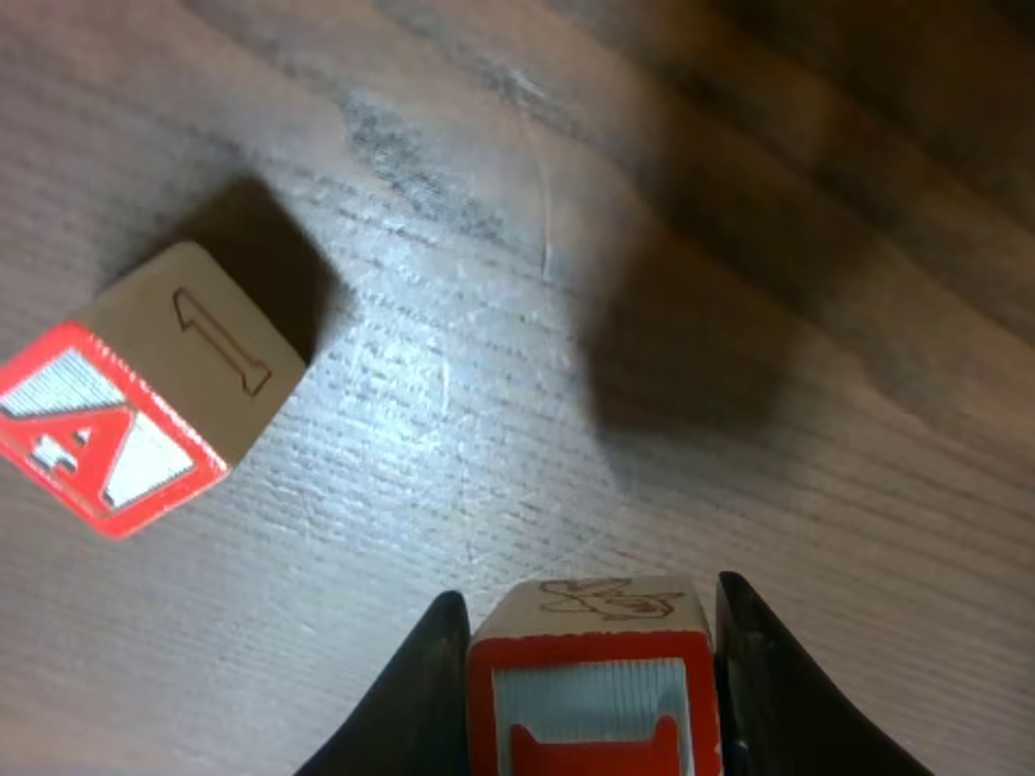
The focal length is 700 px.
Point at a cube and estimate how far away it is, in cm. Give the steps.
Position in the image: (126, 410)
Opposite edges: (75, 316), (206, 487)
Apparent size = √((206 - 75)² + (487 - 316)²) = 215 px
Physical size ≈ 2.9 cm
Depth = focal length × physical size / apparent size = 700 × 2.9 / 215 = 9.4 cm
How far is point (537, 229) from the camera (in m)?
0.109
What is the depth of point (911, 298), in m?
0.112
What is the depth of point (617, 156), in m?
0.103
